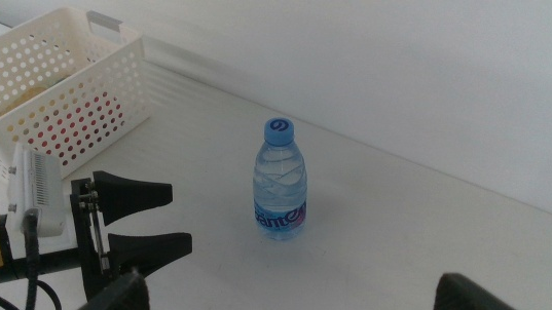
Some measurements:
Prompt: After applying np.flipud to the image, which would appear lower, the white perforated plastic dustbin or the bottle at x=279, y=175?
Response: the white perforated plastic dustbin

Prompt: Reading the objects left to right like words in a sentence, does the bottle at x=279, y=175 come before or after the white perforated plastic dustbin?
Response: after

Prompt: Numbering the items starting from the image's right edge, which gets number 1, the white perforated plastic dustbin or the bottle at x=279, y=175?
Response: the bottle

